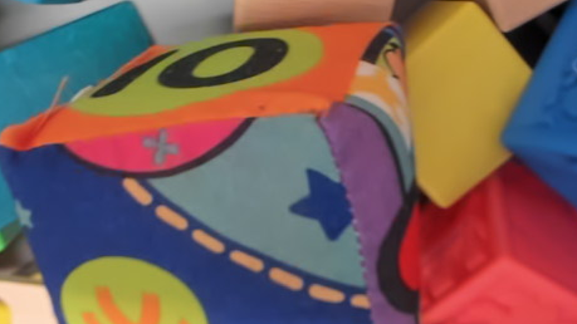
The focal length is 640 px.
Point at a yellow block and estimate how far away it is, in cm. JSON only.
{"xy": [469, 77], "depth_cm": 18.6}
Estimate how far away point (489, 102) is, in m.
0.188
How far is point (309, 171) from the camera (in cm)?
11.7
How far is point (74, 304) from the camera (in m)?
0.139
